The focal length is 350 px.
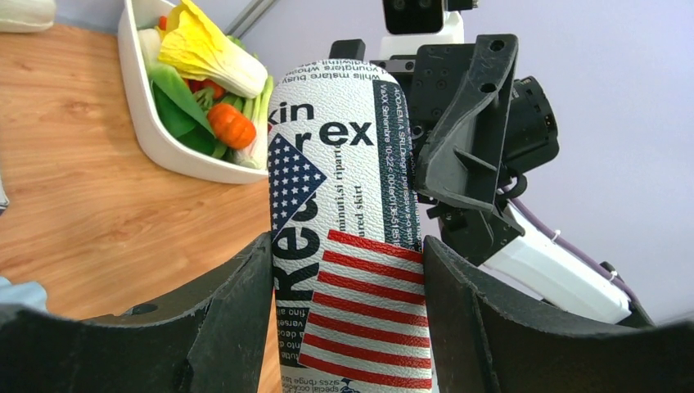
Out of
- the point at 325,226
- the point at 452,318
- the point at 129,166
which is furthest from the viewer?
the point at 129,166

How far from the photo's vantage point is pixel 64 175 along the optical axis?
0.424 m

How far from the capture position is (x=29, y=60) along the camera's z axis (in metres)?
0.463

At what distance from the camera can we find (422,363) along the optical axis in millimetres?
134

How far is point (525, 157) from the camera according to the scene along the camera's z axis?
11.20 inches

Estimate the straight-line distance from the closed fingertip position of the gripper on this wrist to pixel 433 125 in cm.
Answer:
10.7

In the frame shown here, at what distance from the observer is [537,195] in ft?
2.299

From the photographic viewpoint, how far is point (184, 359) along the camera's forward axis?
6.4cm

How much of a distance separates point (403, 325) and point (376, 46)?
722mm

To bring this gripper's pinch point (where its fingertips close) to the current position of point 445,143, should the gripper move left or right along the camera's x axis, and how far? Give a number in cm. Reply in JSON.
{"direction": "right", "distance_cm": 4.1}

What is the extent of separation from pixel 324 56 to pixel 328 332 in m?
0.759

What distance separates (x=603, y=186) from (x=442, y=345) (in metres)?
0.705

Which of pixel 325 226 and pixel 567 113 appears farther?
pixel 567 113

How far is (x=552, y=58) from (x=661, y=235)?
15.11 inches

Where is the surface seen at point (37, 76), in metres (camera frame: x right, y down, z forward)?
(-0.415, -0.162, 0.460)

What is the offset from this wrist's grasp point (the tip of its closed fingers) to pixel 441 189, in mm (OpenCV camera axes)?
(39, -22, 1)

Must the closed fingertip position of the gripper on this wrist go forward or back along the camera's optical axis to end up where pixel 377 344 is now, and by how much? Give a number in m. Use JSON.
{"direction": "back", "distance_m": 0.019}

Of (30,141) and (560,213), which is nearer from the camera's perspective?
(30,141)

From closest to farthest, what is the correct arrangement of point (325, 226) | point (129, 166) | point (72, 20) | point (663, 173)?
1. point (325, 226)
2. point (129, 166)
3. point (72, 20)
4. point (663, 173)

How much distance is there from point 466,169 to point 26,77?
56.4 centimetres

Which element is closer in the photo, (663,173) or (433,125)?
(433,125)

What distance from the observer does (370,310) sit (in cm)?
13.1

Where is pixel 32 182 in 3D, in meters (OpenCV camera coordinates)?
(-0.360, -0.019, 0.393)

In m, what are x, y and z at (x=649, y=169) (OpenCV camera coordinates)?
(0.532, -0.054, 0.628)

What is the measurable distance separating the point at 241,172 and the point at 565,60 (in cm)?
60.6

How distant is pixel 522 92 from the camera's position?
10.56 inches

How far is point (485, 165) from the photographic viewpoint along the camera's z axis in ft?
0.615
